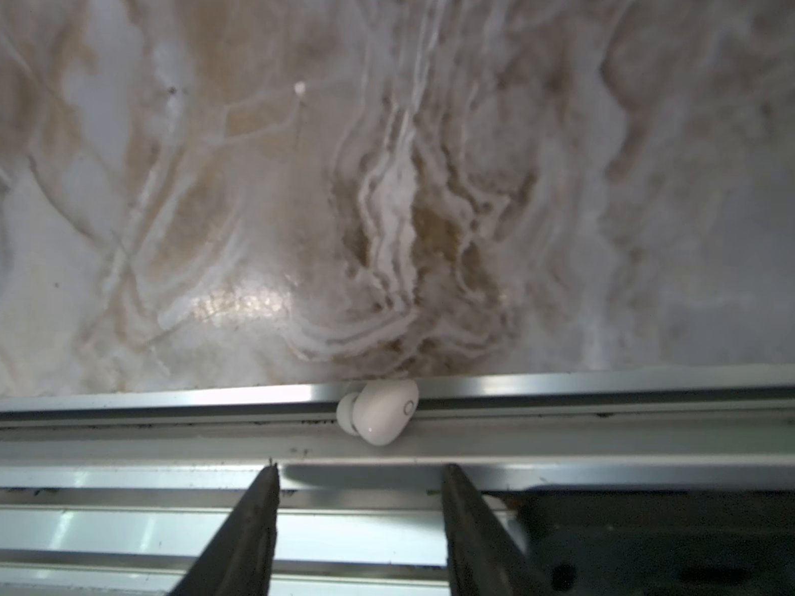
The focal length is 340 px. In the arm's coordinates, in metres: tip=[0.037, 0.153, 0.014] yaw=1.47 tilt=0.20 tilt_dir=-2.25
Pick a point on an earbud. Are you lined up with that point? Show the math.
Earbud: pixel (376, 412)
Where the gripper would land: (358, 468)
Offset right in the image: about 0.004 m
Offset up in the image: about 0.018 m
Image right, in the arm's axes = (cos(yaw), sin(yaw)) = (cos(1.47), sin(1.47)) = (0.101, 0.995)
Image up, in the arm's axes = (-sin(yaw), cos(yaw)) = (-0.995, 0.101)
Move = offset right * image right + offset up * image up = 0.004 * (0.101, 0.995) + 0.018 * (-0.995, 0.101) = (-0.018, 0.006) m
Goal = tip + move = (0.037, 0.153) + (-0.018, 0.006) = (0.019, 0.159) m
Length of the move = sqrt((-0.018)^2 + 0.006^2) = 0.019 m
Lined up (within 0.02 m)? 0.019 < 0.02, so yes
